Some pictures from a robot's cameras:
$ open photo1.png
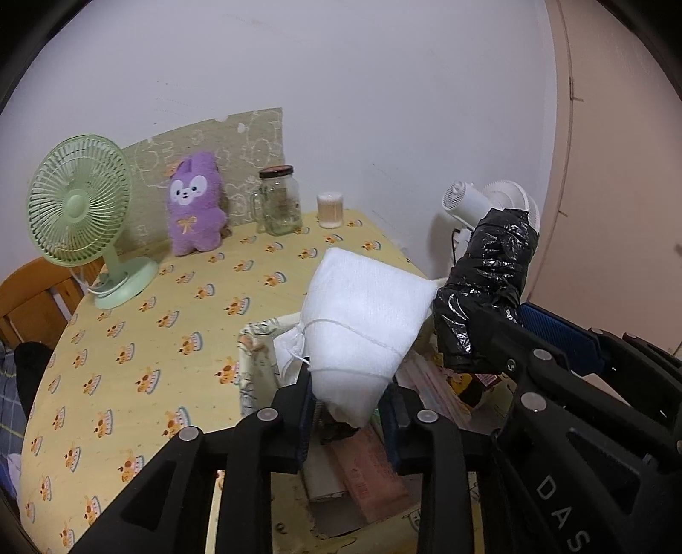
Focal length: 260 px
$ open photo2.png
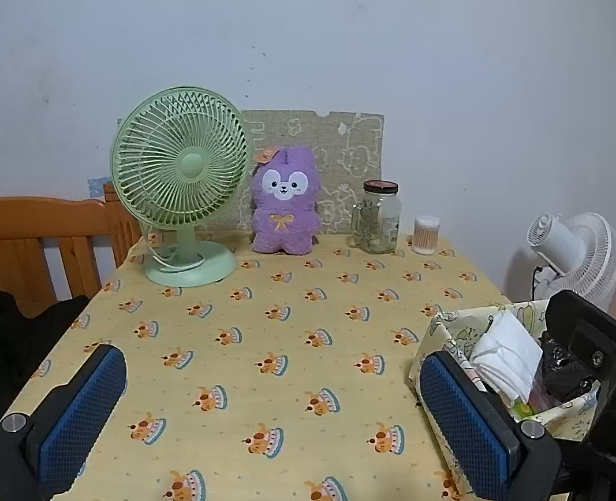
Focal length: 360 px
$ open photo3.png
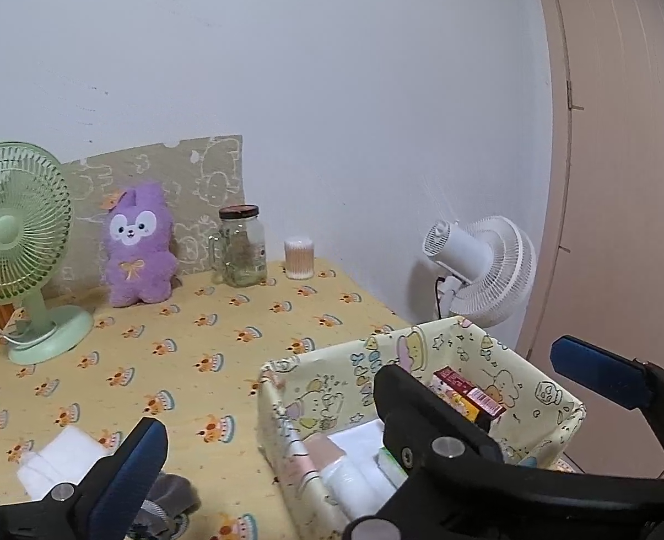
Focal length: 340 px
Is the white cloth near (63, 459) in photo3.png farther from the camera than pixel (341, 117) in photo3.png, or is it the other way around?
pixel (341, 117) in photo3.png

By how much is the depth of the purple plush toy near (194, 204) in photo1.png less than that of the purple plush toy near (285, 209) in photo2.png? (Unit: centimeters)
23.8

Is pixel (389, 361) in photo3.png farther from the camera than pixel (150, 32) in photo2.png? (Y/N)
N

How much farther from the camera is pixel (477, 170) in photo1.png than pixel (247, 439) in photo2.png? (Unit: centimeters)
40.8

